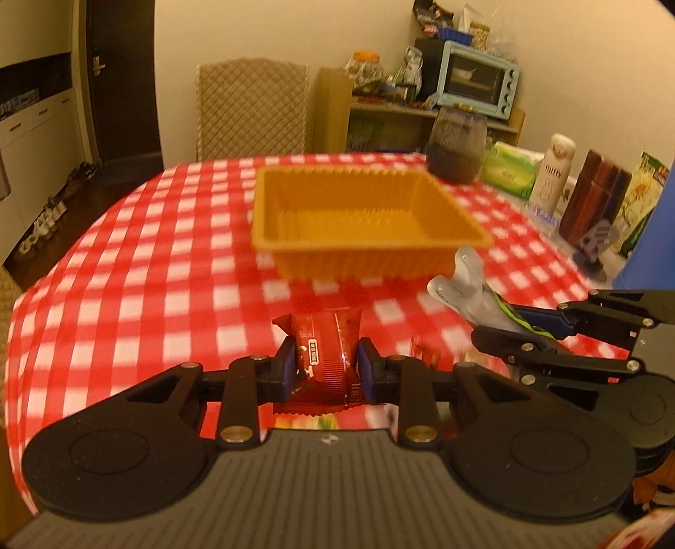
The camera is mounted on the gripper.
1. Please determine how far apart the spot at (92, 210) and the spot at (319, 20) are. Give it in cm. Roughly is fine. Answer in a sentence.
The 3D distance between the spot at (92, 210) and the spot at (319, 20) comes to 202 cm.
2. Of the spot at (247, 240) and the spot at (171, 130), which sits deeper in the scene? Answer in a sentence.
Of the pair the spot at (247, 240) and the spot at (171, 130), the one farther out is the spot at (171, 130).
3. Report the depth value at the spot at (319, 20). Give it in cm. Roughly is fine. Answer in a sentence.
In camera coordinates, the spot at (319, 20) has a depth of 107 cm.
